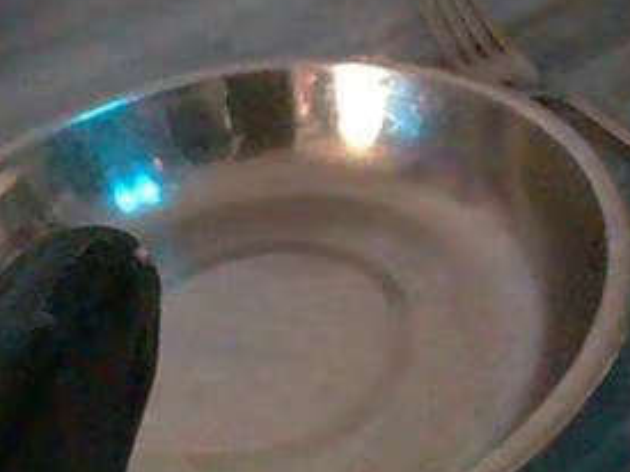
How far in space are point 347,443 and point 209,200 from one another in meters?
0.08

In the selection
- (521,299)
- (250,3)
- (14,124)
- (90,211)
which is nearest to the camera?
(521,299)

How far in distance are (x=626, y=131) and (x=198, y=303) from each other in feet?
0.40

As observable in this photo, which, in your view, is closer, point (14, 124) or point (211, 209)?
point (211, 209)

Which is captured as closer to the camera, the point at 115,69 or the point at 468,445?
the point at 468,445

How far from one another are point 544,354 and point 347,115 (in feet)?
0.28

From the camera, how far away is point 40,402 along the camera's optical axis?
72 millimetres

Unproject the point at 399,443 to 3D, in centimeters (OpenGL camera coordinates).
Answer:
(1.6, -3.8, -17.1)

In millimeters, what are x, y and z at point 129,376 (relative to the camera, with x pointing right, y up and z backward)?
(-18, -14, -94)

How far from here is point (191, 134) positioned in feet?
0.78

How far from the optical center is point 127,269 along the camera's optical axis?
9.5cm

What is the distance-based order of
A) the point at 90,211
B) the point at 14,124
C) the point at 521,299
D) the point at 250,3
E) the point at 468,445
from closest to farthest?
the point at 468,445 < the point at 521,299 < the point at 90,211 < the point at 14,124 < the point at 250,3

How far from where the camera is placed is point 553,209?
20.0 centimetres

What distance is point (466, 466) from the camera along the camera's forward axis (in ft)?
0.54

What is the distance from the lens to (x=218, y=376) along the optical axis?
0.19m

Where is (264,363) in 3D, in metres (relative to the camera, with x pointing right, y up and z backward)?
(-0.010, -0.026, -0.195)

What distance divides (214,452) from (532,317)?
0.226 ft

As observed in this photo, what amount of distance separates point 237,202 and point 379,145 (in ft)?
0.12

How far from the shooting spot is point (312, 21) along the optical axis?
331mm

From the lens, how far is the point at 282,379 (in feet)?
0.62

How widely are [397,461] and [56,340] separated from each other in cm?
10.3

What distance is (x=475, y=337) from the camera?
0.19 m
